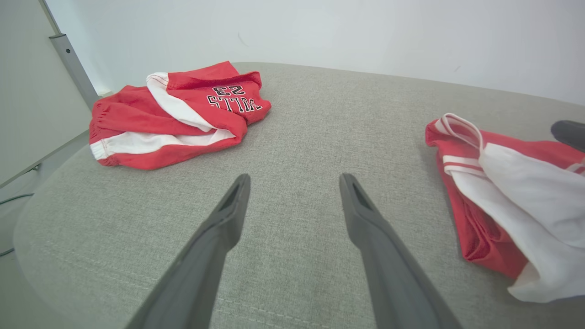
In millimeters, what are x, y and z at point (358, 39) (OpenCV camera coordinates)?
(167, -344, 553)

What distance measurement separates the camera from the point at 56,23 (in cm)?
60.4

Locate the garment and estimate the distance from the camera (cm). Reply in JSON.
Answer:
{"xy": [462, 219], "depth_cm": 17.6}

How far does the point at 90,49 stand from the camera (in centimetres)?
71.8

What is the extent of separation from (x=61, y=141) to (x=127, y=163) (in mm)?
751

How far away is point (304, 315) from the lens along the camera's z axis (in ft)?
0.50

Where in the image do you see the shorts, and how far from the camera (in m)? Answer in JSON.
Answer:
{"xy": [183, 109], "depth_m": 0.232}

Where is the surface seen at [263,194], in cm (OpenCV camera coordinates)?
(-2.7, 1.8, 20.6)

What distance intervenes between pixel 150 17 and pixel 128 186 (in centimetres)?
66.7

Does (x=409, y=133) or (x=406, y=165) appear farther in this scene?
(x=409, y=133)

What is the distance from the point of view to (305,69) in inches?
17.11

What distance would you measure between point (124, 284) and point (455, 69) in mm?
756

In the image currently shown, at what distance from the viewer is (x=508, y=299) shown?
145mm

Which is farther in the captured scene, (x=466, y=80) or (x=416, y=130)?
(x=466, y=80)

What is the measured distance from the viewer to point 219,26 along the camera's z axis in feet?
1.97

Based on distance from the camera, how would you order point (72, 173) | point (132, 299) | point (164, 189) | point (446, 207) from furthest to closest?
1. point (72, 173)
2. point (164, 189)
3. point (446, 207)
4. point (132, 299)

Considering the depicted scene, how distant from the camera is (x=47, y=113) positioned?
63.0cm

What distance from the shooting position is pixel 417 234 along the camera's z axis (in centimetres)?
17.7

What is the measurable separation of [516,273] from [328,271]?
13.2cm
